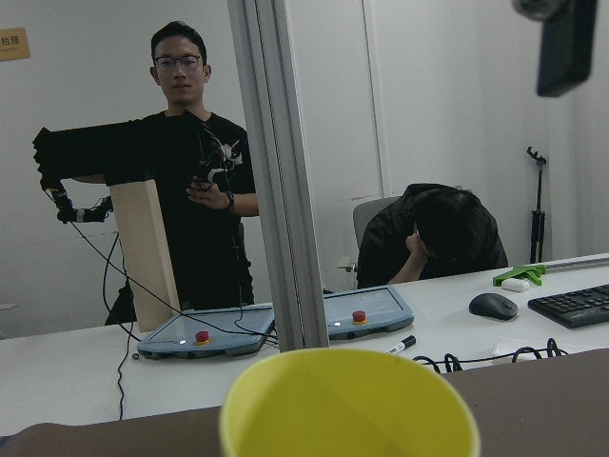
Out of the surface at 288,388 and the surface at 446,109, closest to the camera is the surface at 288,388.
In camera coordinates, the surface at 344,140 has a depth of 240 cm.
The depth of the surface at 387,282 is 148 cm.
